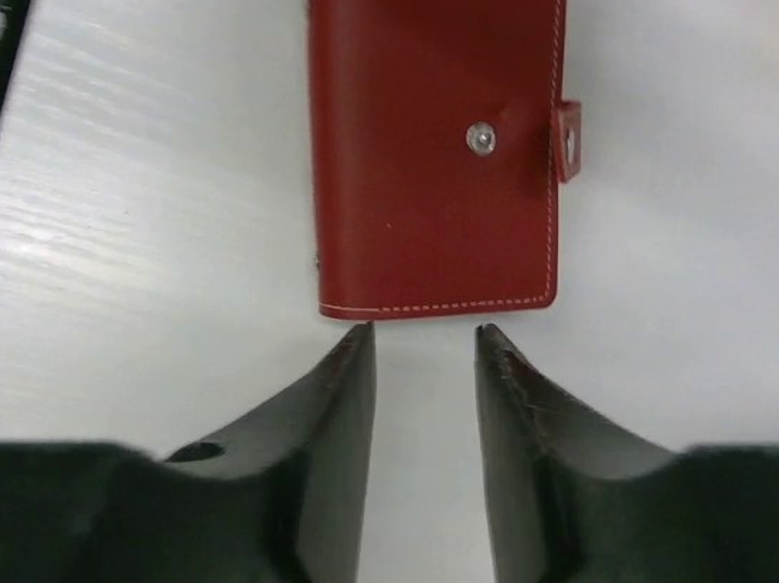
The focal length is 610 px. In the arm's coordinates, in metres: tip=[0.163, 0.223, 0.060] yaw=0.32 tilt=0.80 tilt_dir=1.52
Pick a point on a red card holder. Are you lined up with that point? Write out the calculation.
Red card holder: pixel (428, 136)
Going straight down, the gripper lands at: (385, 306)
Gap right in the picture ≈ 0.013 m
Gap up in the picture ≈ 0.049 m
Picture right, in the arm's axes = (cos(yaw), sin(yaw)) = (cos(0.32), sin(0.32)) = (0.949, 0.315)
Picture up, in the arm's axes = (-sin(yaw), cos(yaw)) = (-0.315, 0.949)
Move = gap right · picture right + gap up · picture up = 0.013 · (0.949, 0.315) + 0.049 · (-0.315, 0.949) = (-0.003, 0.051) m
Target = tip + move = (0.163, 0.223) + (-0.003, 0.051) = (0.160, 0.274) m
Distance to move = √((-0.003)² + 0.051²) = 0.051 m
Lined up (within 0.02 m)? 0.051 ≥ 0.02, so no
